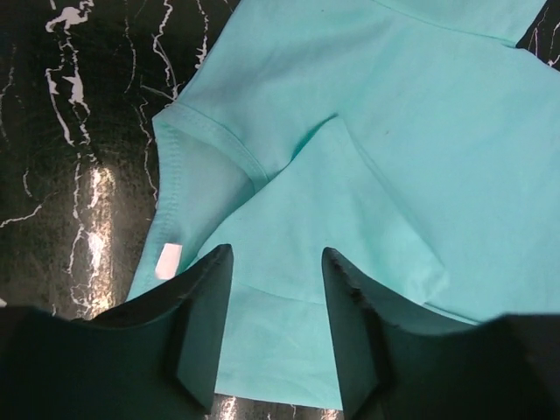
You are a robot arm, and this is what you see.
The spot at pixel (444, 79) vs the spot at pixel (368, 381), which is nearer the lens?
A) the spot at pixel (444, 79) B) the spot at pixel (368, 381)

B)

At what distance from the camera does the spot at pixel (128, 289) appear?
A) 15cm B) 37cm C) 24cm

C)

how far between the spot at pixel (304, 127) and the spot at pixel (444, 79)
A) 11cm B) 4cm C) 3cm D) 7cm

A)

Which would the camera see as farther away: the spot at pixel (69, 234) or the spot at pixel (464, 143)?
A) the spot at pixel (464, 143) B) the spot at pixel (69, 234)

A)

